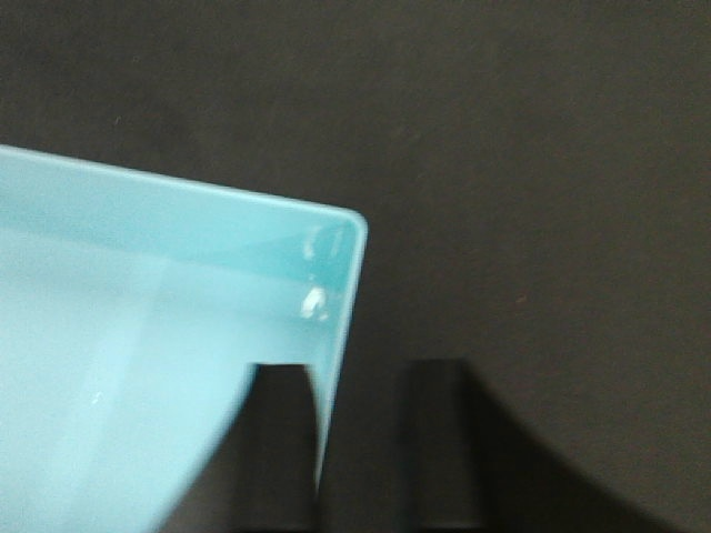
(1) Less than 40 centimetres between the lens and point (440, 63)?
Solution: no
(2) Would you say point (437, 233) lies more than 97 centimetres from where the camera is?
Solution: no
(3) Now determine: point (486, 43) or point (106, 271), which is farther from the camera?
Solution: In terms of distance to the camera, between point (486, 43) and point (106, 271) the larger belongs to point (486, 43).
